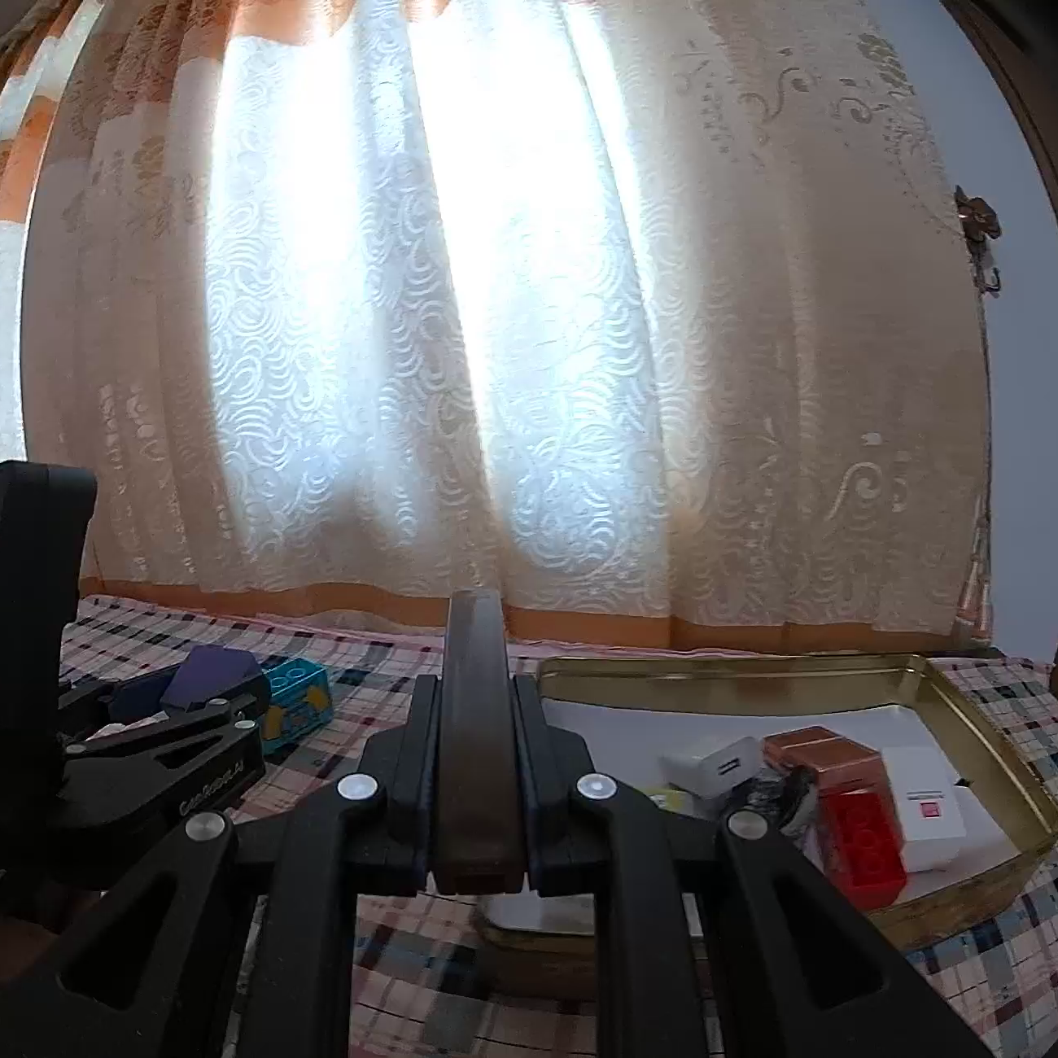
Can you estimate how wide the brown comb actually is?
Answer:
1.5 centimeters
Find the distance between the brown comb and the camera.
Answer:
9.3 centimeters
